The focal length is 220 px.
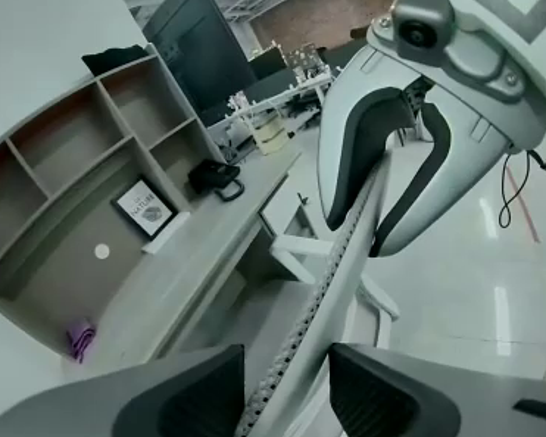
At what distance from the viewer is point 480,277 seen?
2.416 ft

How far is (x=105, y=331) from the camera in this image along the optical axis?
19.56 inches

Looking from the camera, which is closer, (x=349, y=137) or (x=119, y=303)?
(x=349, y=137)

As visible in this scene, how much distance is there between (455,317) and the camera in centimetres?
68.7

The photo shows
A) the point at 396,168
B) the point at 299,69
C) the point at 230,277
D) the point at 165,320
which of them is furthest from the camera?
the point at 299,69

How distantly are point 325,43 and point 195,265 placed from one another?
5.610 m

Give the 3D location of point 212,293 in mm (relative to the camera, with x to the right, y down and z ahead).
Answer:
(-150, 182, 520)

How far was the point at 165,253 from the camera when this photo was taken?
66.5 cm

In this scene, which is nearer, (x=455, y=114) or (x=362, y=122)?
(x=455, y=114)

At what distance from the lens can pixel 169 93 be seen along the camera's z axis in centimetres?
78.7

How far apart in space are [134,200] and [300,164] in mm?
2059

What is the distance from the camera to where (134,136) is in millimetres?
637

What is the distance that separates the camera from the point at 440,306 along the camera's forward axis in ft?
2.469

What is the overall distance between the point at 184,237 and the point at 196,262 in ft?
0.592

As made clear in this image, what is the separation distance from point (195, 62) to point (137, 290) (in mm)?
1215

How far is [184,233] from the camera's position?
712mm

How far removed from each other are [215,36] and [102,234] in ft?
3.488

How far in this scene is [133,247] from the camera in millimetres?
738

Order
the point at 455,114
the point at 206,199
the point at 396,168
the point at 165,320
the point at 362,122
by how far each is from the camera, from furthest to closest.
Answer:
the point at 396,168, the point at 206,199, the point at 165,320, the point at 362,122, the point at 455,114

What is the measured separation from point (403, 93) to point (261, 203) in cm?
53.5

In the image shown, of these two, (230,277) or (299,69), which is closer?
(230,277)

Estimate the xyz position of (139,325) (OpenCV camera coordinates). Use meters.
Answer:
(-0.318, 0.244, 0.448)

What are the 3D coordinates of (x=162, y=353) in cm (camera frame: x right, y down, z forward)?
(-23.7, 27.8, 39.5)
